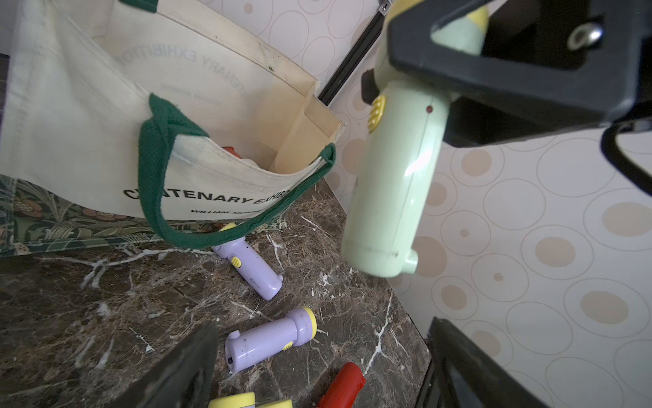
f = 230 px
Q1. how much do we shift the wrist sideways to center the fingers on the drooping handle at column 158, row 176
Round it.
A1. About 11 cm to the left.

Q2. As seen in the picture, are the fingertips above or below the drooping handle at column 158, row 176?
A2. The fingertips appear below the drooping handle at column 158, row 176 in the picture.

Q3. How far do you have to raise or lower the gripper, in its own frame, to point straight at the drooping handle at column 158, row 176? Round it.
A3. Move the gripper 3 cm up.

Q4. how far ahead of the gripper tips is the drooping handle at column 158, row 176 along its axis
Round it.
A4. 8 cm or so.

